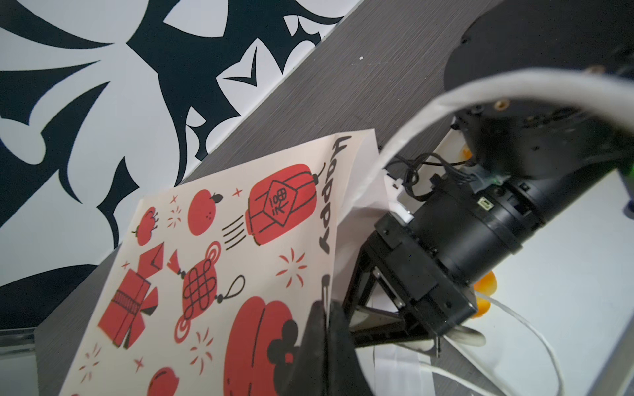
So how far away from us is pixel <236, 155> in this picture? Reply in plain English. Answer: The depth is 402mm.
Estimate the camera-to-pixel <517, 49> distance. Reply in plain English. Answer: Somewhere near 83mm.
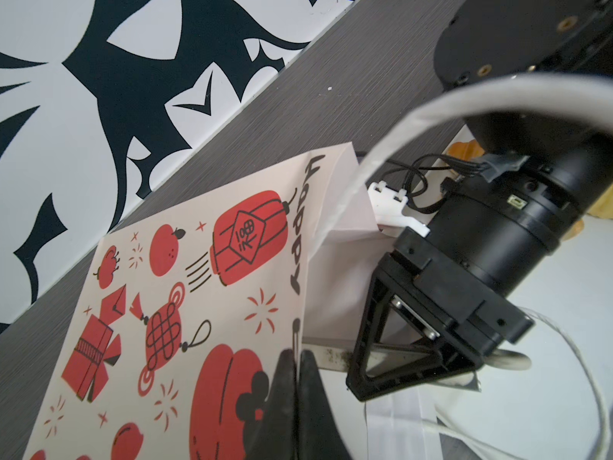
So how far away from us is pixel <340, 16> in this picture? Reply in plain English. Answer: The depth is 518mm.
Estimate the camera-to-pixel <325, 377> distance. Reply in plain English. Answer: Somewhere near 252mm.
